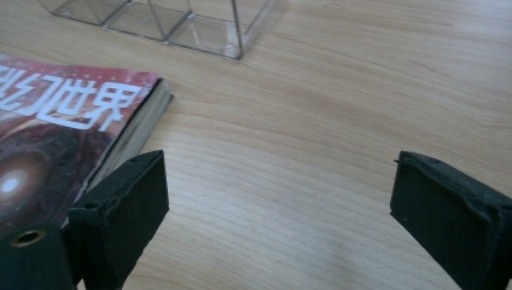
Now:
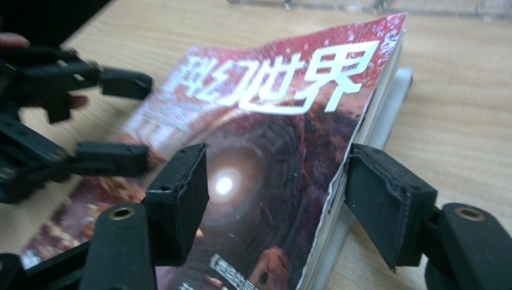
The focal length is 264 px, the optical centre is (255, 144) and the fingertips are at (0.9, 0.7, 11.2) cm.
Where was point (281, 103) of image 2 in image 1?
[73, 119]
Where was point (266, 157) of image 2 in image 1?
[52, 160]
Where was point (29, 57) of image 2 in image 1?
out of view
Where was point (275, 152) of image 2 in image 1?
[60, 157]
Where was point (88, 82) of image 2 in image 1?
out of view
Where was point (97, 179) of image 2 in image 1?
out of view
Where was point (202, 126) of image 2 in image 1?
out of view
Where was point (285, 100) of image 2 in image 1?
[76, 117]
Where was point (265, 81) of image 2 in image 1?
[64, 97]
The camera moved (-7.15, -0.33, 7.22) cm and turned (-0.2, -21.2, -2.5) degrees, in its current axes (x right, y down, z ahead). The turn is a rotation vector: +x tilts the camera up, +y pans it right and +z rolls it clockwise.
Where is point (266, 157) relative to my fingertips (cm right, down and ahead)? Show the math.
Same point in image 1: (52, 160)
Lens distortion: small
With the camera's turn undone = (52, 160) rotated by (0.2, 21.2, 2.5) degrees = (177, 151)
Shift in x = 177 - 266 = -89 px
Pixels from centre = 177 - 255 = -78 px
Depth = (focal length * move right - pixels from centre * move ahead) / shift = (264 * (-7.15) - (-78) * 7.22) / (-89) = (-1887.6 - (-563.16)) / (-89) = -1324.44 / (-89) = 14.9 cm
Right of the camera = (x - centre x) * depth / focal length = (266 - 255) * 14.9 / 264 = 0.6 cm
Down from the camera = (y - centre y) * depth / focal length = (157 - 144) * 14.9 / 264 = 0.7 cm
Offset = (right, down, depth) - fingertips = (0.6, 0.7, 14.9) - (0.9, 0.7, 11.2) = (-0.3, 0.0, 3.7) cm
Would the fingertips close on that exact spot? no
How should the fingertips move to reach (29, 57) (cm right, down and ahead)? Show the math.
Same point in image 1: out of view, so can't triangulate
Depth: about 18.6 cm
Right of the camera: about -16.1 cm
Down from the camera: about -6.2 cm
Offset = (right, down, depth) - fingertips = (-16.1, -6.2, 18.6) - (0.9, 0.7, 11.2) = (-17.0, -6.9, 7.4) cm
Would the fingertips close on that exact spot? no
